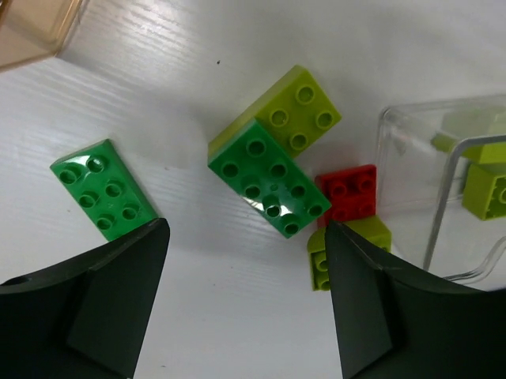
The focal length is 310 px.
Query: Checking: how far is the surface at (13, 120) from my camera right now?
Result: 15.4 cm
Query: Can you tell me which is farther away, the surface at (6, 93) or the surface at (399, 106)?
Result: the surface at (399, 106)
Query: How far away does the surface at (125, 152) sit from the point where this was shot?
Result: 16.9 cm
